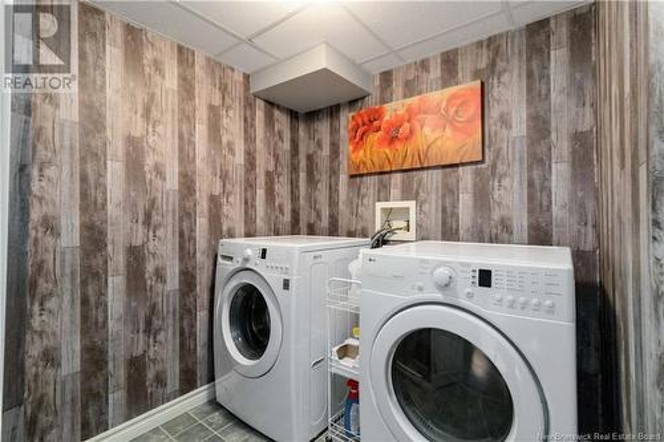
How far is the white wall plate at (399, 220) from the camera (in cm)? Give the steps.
Edges: (375, 220), (416, 220)
Physical size ≈ 26.2 cm
Apparent size = 416 − 375 = 41 px
Focal length ≈ 300 px
Depth = focal length × physical size ÷ apparent size = 300 × 26.2 ÷ 41 = 191.7 cm
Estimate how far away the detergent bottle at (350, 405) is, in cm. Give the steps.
Edges: (351, 379), (350, 439)
Physical size ≈ 27.1 cm
Apparent size = √((351 − 350)² + (439 − 379)²) = 60 px
Depth = focal length × physical size ÷ apparent size = 300 × 27.1 ÷ 60 = 135.5 cm
